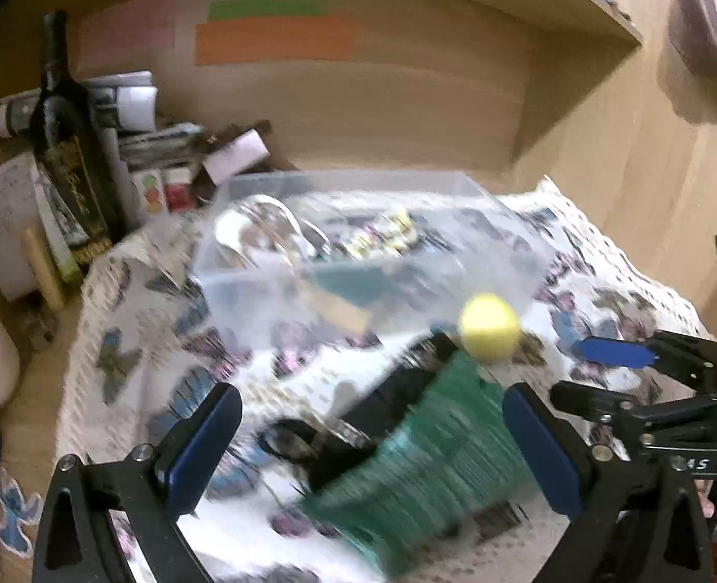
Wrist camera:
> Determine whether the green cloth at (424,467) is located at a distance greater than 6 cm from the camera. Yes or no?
Yes
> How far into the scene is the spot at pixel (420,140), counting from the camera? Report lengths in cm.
45 cm, roughly.
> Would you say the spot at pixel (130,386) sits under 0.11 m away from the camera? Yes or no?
No
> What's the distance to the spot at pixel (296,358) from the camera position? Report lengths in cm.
I'd estimate 21 cm.
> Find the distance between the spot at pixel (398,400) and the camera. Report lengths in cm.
14 cm, roughly.
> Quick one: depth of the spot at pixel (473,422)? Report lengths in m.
It's 0.13 m away.
